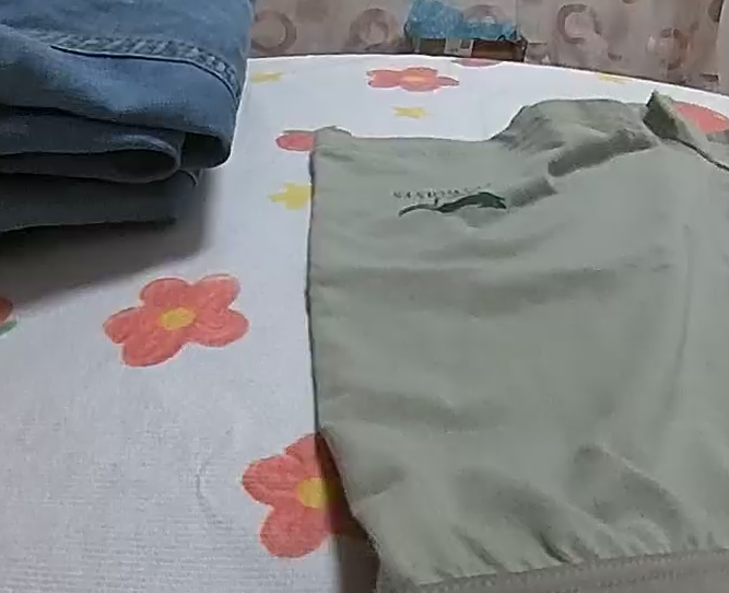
I'm wondering how far the flowered white cover seen at (65, 518) is from the grey-green pants seen at (655, 353). Answer in cm. A rough figure will do. Answer in JSON. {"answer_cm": 15}
Tell me how far into the scene pixel (674, 568) sits, measured from the camera. Answer in cm. A rough figure will do. Answer in JSON. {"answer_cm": 10}
Along the viewing direction, how far away is pixel (555, 137) (cm)? A rough figure will do. Answer in JSON. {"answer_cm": 28}
From pixel (351, 449), how far is pixel (399, 580) (cm)? A rough figure will do. Answer in JSON. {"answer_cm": 5}
Can you measure pixel (79, 99) to pixel (555, 137) (cm)? A rough figure will do. Answer in JSON. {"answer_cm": 19}
Give the depth of the flowered white cover seen at (65, 518) relative to the camera. Answer in cm. A rough figure will do. Answer in JSON. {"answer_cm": 13}
